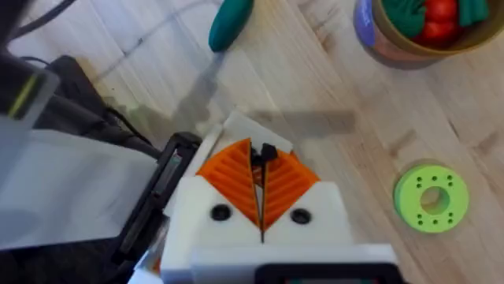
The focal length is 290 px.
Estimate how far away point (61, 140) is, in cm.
13.6
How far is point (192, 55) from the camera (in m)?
0.38
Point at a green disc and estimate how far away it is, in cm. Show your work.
Location: (435, 217)
Opposite edges: (394, 198), (468, 198)
Size in pixels = 468 - 394 = 74 px
True size ~ 9.0 cm
Depth = focal length * true size / size in pixels = 290 * 9.0 / 74 = 35.3 cm
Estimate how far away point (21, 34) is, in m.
0.39
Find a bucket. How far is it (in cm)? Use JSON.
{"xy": [380, 36], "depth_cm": 31.1}
